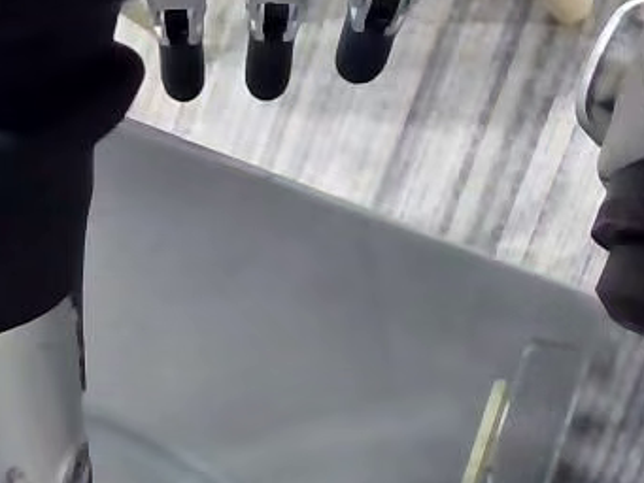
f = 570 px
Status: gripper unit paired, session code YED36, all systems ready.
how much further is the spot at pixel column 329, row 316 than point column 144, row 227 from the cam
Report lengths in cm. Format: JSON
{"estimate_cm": 5.6}
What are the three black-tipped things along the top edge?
They look like the fingers of a robotic hand.
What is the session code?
The session code is YED36.
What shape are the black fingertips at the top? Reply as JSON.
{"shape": "rounded"}
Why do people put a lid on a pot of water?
A lid traps heat so the water boils faster.
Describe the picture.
Black and silver robotic fingers reach in over a flat grey panel that rests on a streaky, wood-patterned surface.
